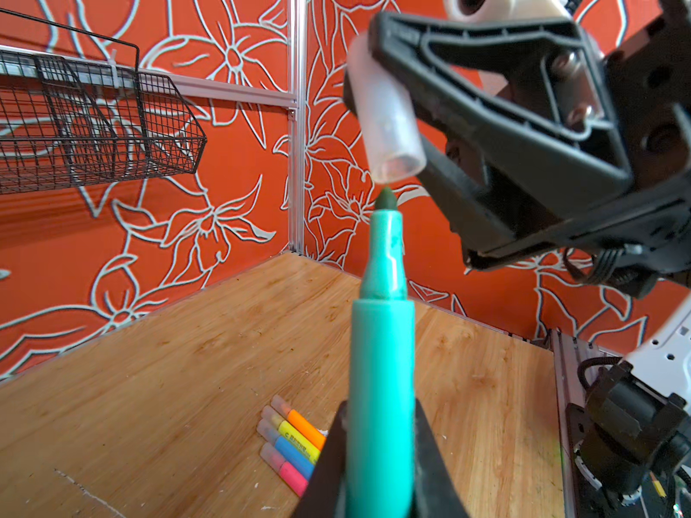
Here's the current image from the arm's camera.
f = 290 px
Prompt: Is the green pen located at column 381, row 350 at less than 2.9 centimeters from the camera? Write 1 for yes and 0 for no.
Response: 0

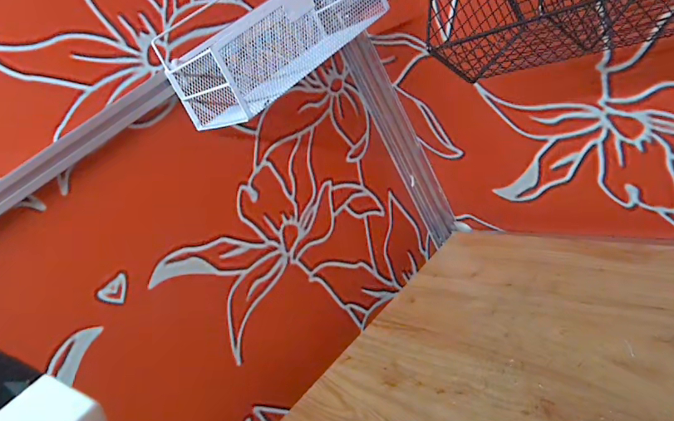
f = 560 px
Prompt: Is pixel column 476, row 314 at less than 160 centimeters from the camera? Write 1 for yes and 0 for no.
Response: 1

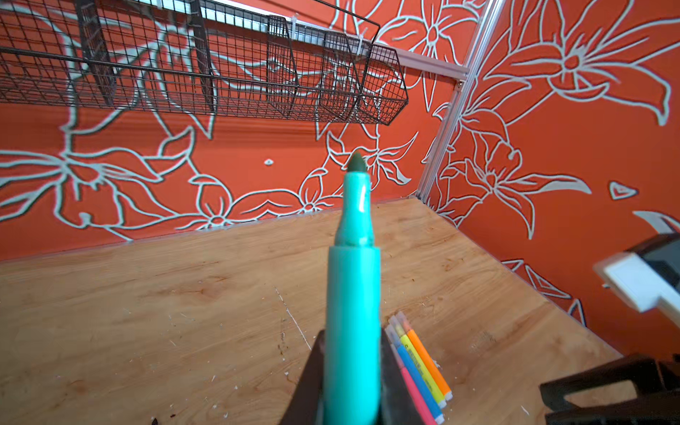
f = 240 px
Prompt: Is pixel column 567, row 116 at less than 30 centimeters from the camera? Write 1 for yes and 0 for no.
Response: 0

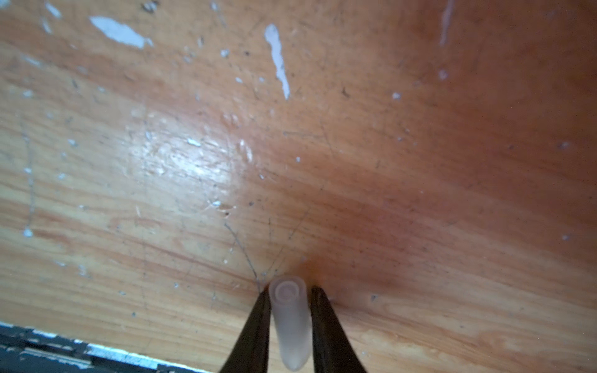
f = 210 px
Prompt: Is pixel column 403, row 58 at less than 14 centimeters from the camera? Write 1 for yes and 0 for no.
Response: 1

